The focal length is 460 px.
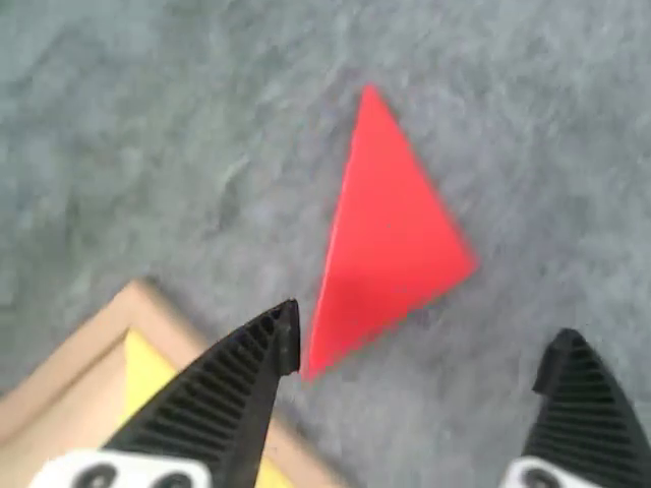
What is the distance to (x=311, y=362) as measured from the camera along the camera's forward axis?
0.534ft

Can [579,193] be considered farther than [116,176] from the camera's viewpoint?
Yes

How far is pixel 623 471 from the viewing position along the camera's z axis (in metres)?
0.076

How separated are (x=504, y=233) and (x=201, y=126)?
111 mm

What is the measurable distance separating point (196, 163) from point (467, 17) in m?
0.102

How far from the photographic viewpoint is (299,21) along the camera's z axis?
147 mm

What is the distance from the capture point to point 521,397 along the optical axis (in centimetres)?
17.5

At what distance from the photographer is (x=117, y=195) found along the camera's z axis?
147mm

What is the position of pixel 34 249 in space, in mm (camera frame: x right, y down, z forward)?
(-96, 2, 146)

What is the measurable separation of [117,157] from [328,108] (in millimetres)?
69

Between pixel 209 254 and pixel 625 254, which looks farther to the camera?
pixel 625 254

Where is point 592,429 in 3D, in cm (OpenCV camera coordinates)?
(4.6, 3.3, 8.3)

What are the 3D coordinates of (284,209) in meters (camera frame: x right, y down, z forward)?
(-0.017, -0.012, 0.155)

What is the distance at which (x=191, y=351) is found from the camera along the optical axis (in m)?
0.151

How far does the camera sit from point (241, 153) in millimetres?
153

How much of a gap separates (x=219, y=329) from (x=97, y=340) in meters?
0.038

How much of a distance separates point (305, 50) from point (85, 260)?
3.86 inches

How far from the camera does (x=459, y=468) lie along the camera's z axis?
0.176m

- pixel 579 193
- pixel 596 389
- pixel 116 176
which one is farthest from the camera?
pixel 579 193

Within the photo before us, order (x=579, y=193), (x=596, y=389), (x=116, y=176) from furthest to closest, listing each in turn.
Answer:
(x=579, y=193)
(x=116, y=176)
(x=596, y=389)

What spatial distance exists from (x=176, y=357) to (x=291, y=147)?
0.078 metres

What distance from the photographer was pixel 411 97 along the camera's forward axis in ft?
0.512

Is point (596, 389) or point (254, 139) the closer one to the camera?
point (596, 389)
